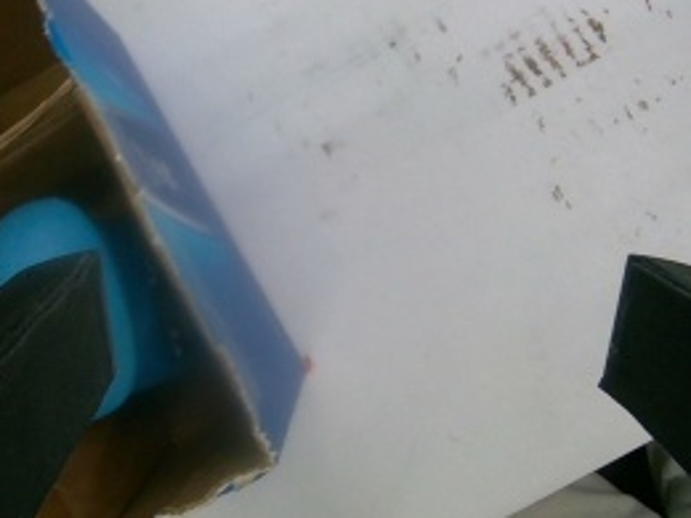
Prompt: For this image, determine the depth of the spot at column 73, row 1. I need it in millimetres. A rough figure will do.
Response: Depth: 256 millimeters.

Prompt: Where along the depth axis is the spot at column 596, row 256, counting from the camera, in millimetres? A rough figure will do.
Response: Somewhere near 367 millimeters.

Prompt: For the log: distance between the spot at column 195, row 176 and the spot at column 171, row 144, in millimetres? A rough figure will do.
Response: Roughly 30 millimeters in a straight line.

Prompt: Of the two, the spot at column 78, row 240 and the spot at column 341, row 38, which is closest to the camera?
Response: The closer one is the spot at column 78, row 240.

Prompt: what is distance of the spot at column 421, row 266 to the camera
I need it in millimetres. A rough figure will do.
Response: It's about 363 millimeters away.

